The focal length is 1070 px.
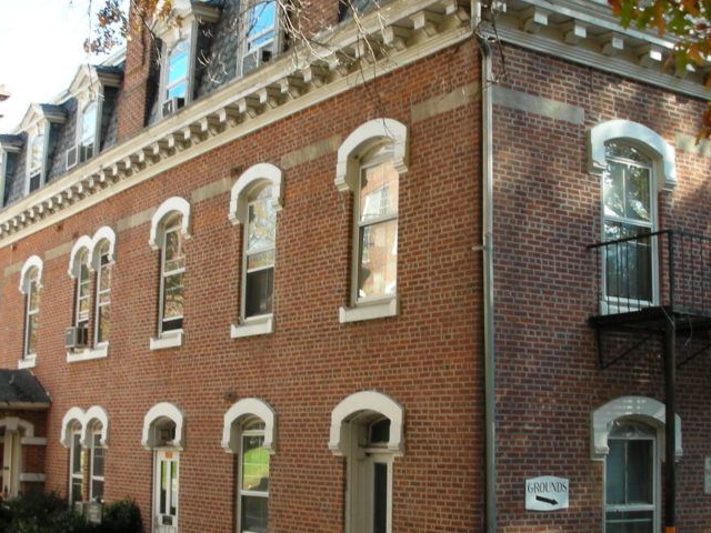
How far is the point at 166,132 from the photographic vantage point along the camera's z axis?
61.4 ft

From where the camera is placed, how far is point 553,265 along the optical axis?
12674 mm

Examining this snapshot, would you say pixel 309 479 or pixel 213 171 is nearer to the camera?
pixel 309 479

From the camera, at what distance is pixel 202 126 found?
17.7 metres

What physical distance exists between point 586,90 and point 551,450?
4.51m

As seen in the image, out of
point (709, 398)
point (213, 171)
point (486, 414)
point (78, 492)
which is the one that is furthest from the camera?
point (78, 492)

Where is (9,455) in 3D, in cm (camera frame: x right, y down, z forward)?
(-781, 427, 2393)

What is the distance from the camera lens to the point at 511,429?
11936mm

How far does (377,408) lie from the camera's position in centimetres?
1309

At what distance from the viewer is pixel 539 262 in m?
12.5

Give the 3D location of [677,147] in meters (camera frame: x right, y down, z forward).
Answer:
(4.29, -1.59, 14.32)

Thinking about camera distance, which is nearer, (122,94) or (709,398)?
(709,398)

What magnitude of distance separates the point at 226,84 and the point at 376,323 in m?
5.45

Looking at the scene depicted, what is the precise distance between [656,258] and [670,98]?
2236mm

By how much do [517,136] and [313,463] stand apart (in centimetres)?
515

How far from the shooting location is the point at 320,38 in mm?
14741

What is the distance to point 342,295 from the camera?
14.2 meters

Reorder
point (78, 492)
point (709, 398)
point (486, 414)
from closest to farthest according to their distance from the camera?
point (486, 414), point (709, 398), point (78, 492)

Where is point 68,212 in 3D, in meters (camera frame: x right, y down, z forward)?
(-6.25, -1.17, 23.19)

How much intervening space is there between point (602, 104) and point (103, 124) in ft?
40.2

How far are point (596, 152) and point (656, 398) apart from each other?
317 cm

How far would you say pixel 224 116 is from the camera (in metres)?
17.0
